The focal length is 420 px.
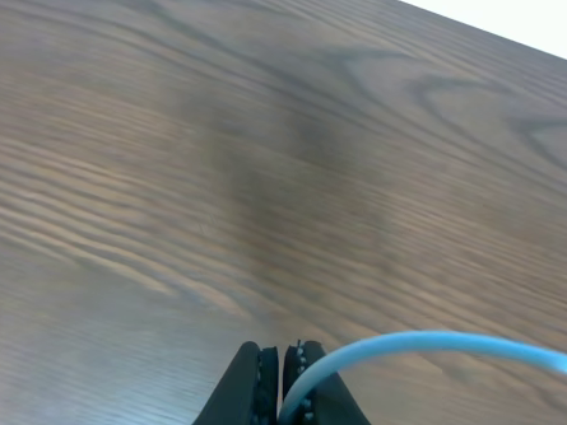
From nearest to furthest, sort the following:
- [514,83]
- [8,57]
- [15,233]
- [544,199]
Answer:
[15,233], [8,57], [544,199], [514,83]

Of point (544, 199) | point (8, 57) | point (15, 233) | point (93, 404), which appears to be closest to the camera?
point (93, 404)

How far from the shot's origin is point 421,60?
41.6 centimetres

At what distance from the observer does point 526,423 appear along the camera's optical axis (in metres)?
0.325

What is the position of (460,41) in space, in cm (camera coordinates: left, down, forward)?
(-18.3, -17.7, 43.0)

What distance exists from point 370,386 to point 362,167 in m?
0.183

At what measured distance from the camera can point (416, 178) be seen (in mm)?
375

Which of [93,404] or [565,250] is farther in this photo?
[565,250]

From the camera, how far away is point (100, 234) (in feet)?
1.058

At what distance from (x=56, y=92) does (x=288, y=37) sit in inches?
8.48

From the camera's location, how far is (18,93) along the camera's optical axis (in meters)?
0.348

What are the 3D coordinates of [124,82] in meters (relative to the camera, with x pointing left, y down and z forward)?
(0.140, -0.115, 0.364)

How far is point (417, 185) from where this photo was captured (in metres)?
0.374

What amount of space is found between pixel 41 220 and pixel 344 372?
0.864 ft

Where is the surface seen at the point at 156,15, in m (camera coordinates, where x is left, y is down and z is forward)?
(0.120, -0.185, 0.388)

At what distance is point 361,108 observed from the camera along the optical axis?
38.9cm

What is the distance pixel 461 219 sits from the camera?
0.370 meters

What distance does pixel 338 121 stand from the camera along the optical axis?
382 millimetres

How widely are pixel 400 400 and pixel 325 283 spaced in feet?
0.349

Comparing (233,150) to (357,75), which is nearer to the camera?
(233,150)

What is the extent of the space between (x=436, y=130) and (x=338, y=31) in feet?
0.452

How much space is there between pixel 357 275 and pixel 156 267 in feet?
0.530

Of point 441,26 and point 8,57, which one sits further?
point 441,26
